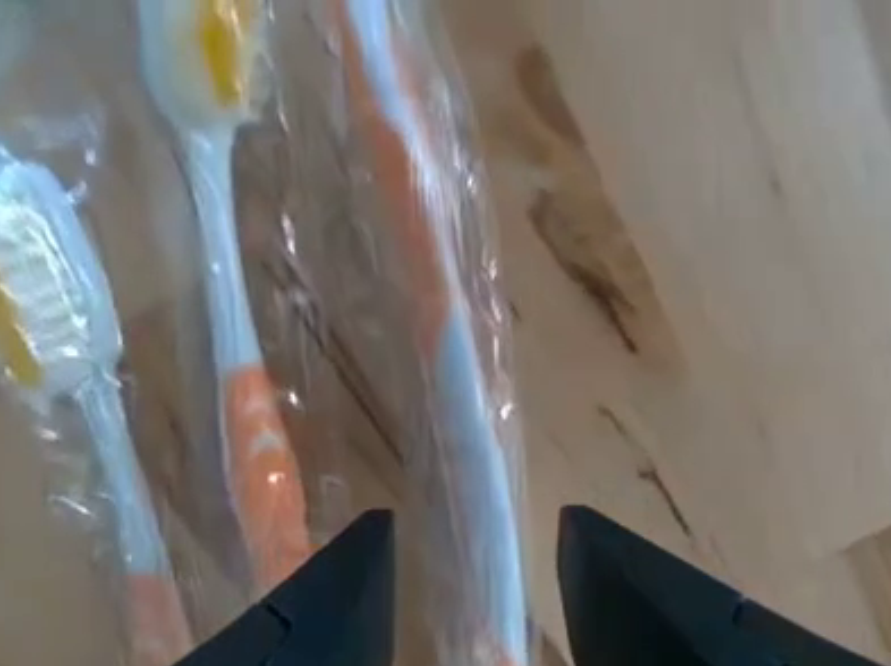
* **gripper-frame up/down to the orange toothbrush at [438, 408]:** 13mm up
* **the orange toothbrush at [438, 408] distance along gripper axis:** 16mm
